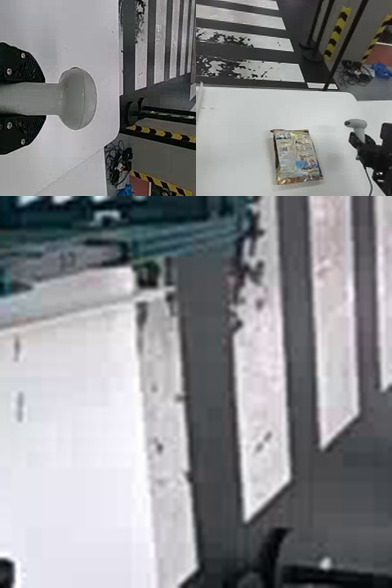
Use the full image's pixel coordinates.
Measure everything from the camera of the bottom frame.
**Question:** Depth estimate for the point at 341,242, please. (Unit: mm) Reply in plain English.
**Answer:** From where the picture was taken, the point at 341,242 is about 3434 millimeters away.

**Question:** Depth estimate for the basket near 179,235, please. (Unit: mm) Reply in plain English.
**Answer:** From where the picture was taken, the basket near 179,235 is about 378 millimeters away.

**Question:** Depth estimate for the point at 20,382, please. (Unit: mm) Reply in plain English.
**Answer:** From where the picture was taken, the point at 20,382 is about 536 millimeters away.

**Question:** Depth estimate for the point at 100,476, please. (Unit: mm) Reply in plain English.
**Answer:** From where the picture was taken, the point at 100,476 is about 618 millimeters away.

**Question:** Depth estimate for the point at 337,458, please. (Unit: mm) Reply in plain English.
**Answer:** From where the picture was taken, the point at 337,458 is about 3536 millimeters away.

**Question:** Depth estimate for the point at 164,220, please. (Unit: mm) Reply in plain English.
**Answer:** From where the picture was taken, the point at 164,220 is about 459 millimeters away.

